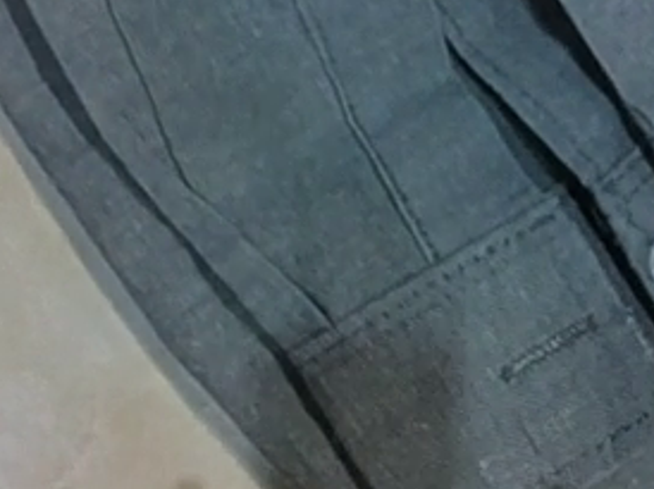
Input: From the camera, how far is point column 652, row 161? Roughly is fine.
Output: 15 centimetres.
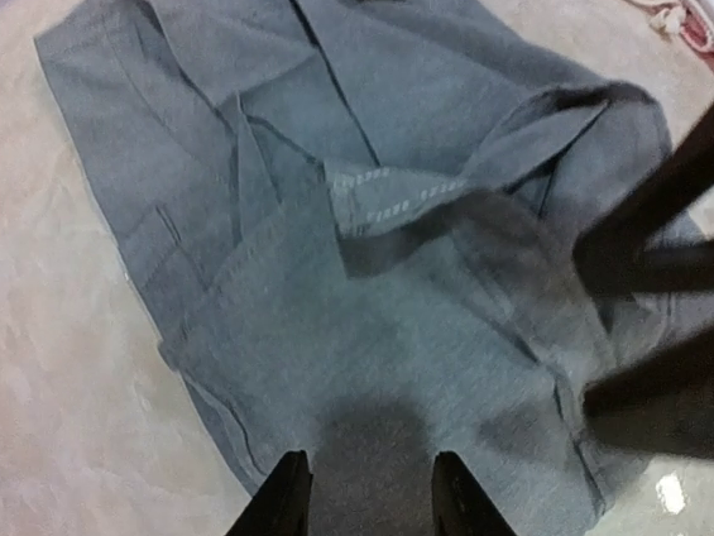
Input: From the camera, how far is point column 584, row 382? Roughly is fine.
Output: 14 centimetres.
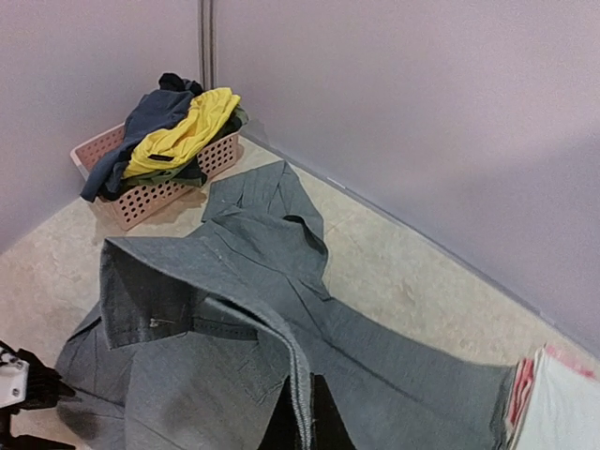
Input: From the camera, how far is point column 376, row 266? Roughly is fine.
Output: 52 centimetres.
